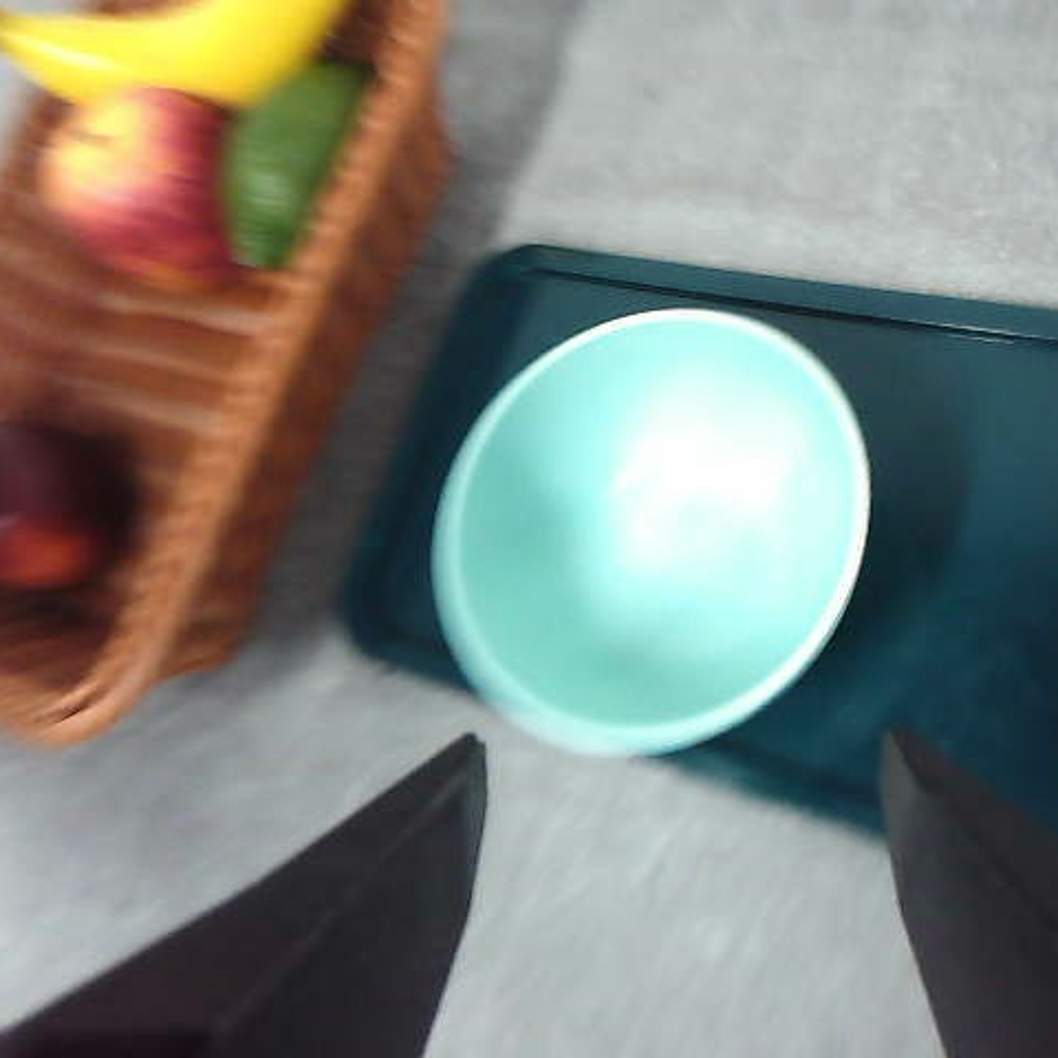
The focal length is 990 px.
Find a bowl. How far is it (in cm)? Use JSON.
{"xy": [649, 523], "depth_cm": 32.1}
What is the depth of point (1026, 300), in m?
0.309
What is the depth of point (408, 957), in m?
0.097
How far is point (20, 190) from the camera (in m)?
0.402
